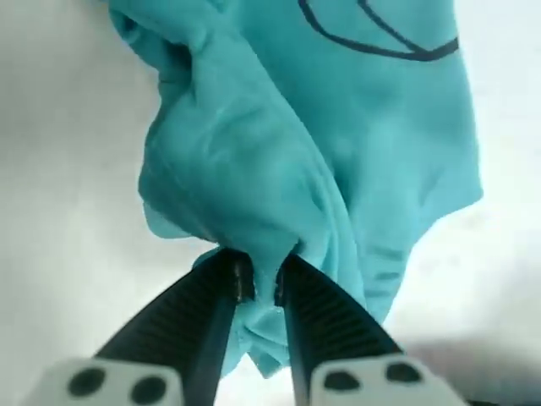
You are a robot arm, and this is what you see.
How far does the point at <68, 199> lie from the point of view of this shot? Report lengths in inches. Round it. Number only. 7
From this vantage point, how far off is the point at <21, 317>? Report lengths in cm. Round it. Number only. 19
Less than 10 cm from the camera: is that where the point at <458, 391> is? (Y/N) N
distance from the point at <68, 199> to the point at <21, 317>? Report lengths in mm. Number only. 71
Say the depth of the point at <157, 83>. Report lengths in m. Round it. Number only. 0.16
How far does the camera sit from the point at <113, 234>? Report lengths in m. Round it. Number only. 0.18
